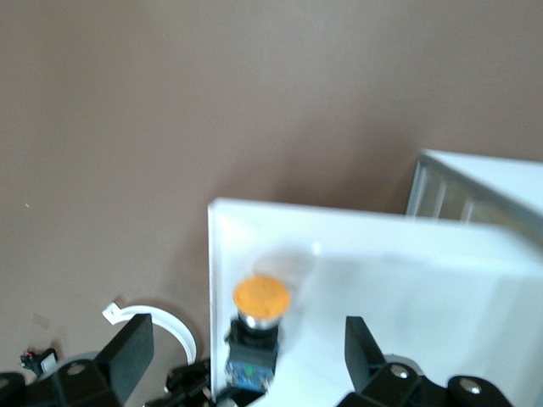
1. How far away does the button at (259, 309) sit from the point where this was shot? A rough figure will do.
Roughly 22 centimetres from the viewpoint.
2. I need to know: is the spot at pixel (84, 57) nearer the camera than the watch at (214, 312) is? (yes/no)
The camera can't see the watch from here.
